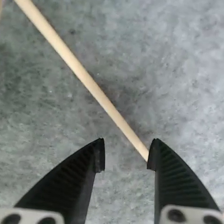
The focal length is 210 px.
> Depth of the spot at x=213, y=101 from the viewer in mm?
154 millimeters
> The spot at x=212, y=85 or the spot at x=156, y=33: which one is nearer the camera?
The spot at x=156, y=33
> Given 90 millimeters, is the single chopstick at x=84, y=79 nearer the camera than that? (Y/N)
N
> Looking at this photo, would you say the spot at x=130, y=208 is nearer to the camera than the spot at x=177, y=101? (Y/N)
N
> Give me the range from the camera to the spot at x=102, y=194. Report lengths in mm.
194 millimeters
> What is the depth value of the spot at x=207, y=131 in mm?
170 millimeters
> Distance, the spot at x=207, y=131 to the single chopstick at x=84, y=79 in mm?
107 millimeters
